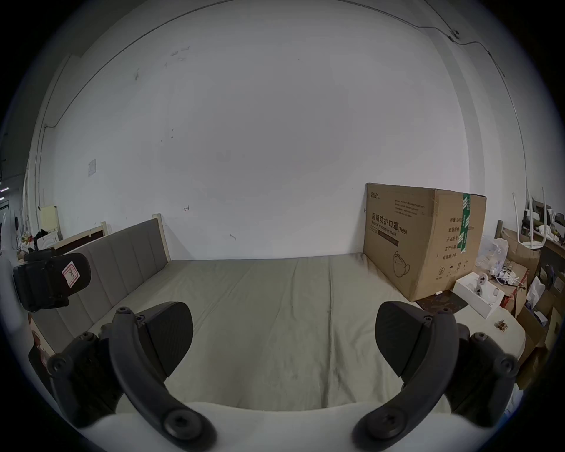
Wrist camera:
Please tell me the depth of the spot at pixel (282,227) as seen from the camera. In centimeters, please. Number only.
109
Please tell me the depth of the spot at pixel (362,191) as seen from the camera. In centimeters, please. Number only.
103
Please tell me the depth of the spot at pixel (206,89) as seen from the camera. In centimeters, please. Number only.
85
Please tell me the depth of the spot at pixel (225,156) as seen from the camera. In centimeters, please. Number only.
98
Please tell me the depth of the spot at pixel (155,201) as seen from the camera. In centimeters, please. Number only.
104
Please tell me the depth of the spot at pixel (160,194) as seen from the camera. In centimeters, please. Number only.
103
